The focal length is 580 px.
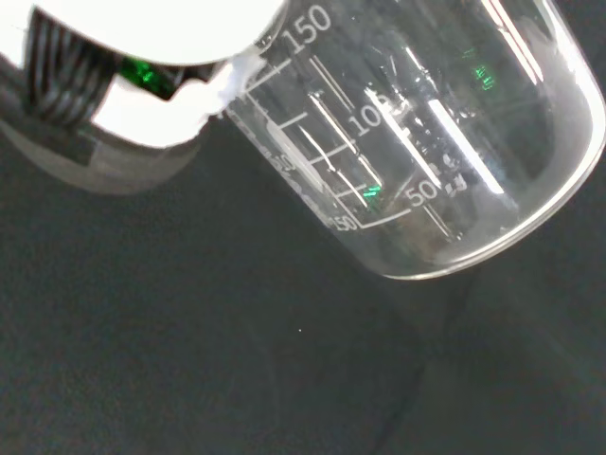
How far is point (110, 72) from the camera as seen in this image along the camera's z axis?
119 mm

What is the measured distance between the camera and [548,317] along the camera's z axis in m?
0.392

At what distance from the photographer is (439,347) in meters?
0.343

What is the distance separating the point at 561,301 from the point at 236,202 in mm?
249

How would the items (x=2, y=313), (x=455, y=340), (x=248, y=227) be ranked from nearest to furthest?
(x=2, y=313) → (x=248, y=227) → (x=455, y=340)

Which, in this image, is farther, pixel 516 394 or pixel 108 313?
pixel 516 394

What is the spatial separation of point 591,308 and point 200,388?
0.956 ft

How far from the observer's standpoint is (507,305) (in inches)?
14.62

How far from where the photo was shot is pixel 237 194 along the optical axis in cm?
27.3

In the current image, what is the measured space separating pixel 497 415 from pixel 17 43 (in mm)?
349

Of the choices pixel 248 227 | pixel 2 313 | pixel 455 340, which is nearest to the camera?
pixel 2 313

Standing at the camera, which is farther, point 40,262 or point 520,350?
point 520,350

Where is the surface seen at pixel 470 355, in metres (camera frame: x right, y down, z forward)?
(0.100, 0.078, 0.356)

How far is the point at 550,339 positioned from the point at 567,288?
3.8 cm

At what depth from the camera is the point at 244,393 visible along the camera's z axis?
10.95 inches

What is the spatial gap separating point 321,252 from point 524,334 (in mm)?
167

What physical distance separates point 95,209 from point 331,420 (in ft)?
0.529

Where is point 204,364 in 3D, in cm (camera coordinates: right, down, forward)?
(-4.6, 6.3, 26.8)

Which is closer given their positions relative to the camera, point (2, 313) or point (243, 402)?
point (2, 313)

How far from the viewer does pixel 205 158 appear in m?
0.265

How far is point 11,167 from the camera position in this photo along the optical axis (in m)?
0.225

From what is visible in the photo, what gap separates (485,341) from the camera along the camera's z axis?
0.362 meters

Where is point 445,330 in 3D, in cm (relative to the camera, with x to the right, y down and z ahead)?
(8.3, 6.1, 34.4)
